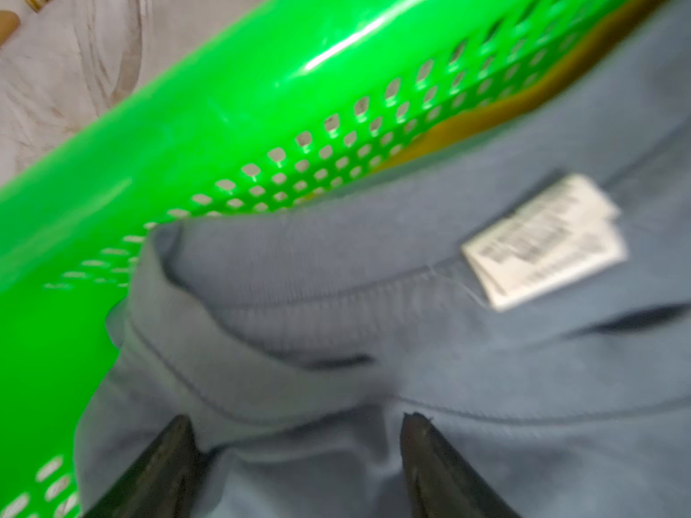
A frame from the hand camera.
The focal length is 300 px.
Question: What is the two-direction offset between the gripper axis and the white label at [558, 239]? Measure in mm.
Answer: 62 mm right and 58 mm up.

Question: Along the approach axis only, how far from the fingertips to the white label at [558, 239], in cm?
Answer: 0.5 cm.

